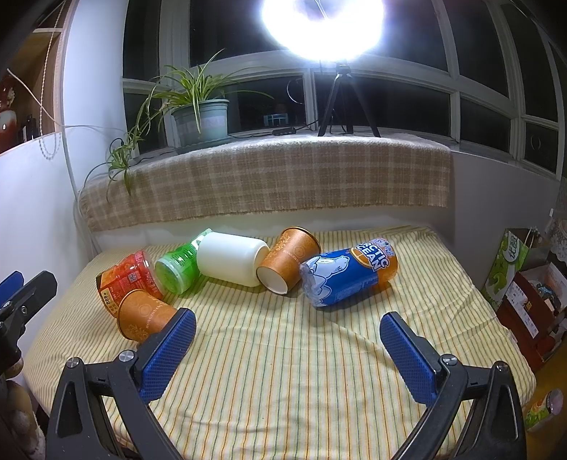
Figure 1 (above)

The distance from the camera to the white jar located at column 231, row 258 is 12.0 in.
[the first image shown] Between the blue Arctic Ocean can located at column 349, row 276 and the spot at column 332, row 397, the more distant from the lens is the blue Arctic Ocean can located at column 349, row 276.
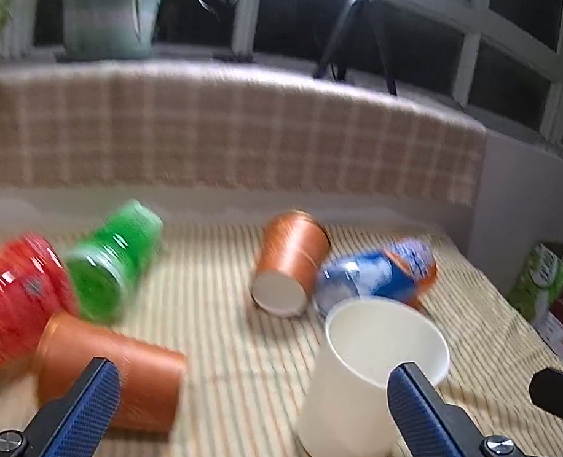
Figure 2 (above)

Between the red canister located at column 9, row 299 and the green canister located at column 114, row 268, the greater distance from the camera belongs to the green canister.
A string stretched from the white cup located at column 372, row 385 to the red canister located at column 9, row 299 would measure 9.0 in.
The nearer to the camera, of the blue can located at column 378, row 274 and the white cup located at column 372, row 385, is the white cup.
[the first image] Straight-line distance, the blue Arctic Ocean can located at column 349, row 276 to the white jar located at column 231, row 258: 6.3 in.
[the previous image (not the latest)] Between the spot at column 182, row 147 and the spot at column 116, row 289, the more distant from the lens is the spot at column 182, row 147.
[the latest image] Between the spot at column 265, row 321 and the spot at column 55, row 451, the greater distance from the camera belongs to the spot at column 265, row 321.
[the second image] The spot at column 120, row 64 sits 14.7 in from the camera.
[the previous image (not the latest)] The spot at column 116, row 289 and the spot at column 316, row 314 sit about 11.3 in from each other.
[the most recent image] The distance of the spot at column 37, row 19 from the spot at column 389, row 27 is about 46.1 in.
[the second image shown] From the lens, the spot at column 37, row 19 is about 33.1 in away.
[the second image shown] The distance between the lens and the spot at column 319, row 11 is 43.5 in.
